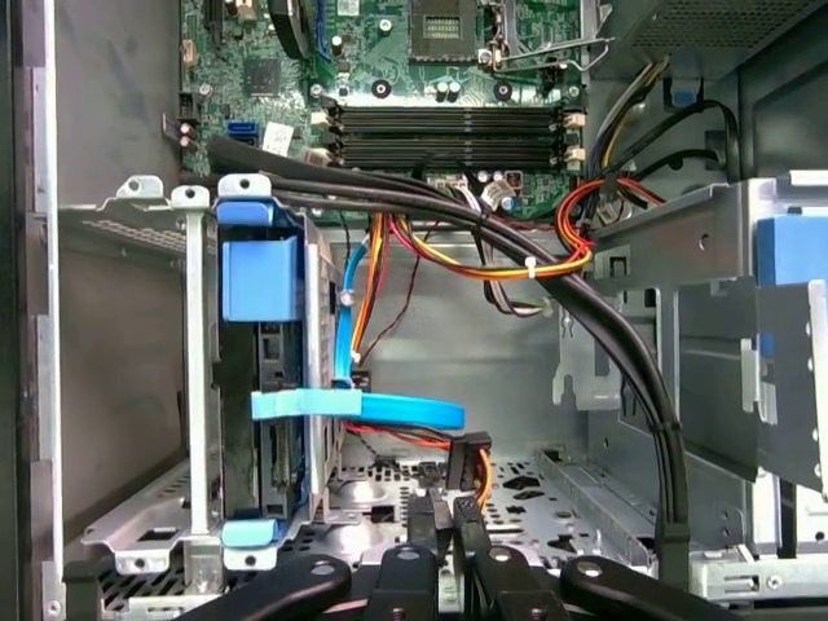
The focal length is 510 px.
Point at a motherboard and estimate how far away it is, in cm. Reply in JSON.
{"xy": [369, 84], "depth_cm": 31.0}
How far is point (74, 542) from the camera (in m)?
0.163
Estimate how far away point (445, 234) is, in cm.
32.6
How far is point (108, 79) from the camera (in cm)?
23.1
